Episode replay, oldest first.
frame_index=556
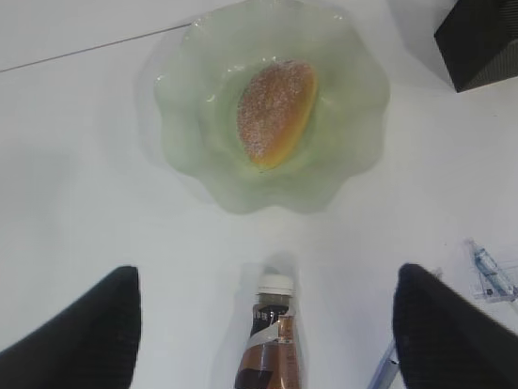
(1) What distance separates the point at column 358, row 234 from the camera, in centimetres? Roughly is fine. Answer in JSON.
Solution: {"estimate_cm": 46}
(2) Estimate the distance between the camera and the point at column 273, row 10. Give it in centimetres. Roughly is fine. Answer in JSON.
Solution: {"estimate_cm": 45}
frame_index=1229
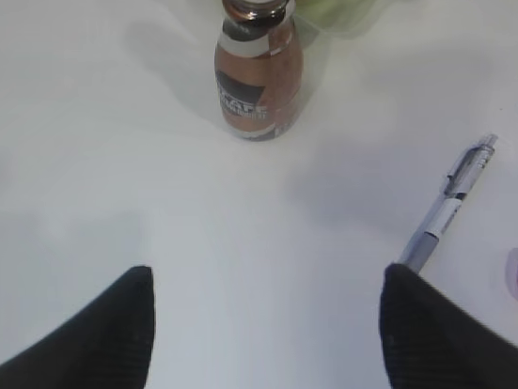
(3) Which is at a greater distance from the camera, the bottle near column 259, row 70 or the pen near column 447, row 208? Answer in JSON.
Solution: {"estimate": "pen"}
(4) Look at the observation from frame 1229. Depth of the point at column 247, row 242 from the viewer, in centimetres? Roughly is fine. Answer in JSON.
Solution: {"estimate_cm": 34}
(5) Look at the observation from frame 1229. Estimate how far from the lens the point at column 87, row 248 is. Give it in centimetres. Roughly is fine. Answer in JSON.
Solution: {"estimate_cm": 34}
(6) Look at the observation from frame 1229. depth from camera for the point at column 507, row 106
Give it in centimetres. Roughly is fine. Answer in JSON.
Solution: {"estimate_cm": 36}
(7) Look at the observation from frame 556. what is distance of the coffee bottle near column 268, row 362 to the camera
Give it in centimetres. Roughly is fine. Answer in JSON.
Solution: {"estimate_cm": 39}
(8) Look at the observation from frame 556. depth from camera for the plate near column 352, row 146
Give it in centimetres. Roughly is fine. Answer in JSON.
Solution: {"estimate_cm": 45}
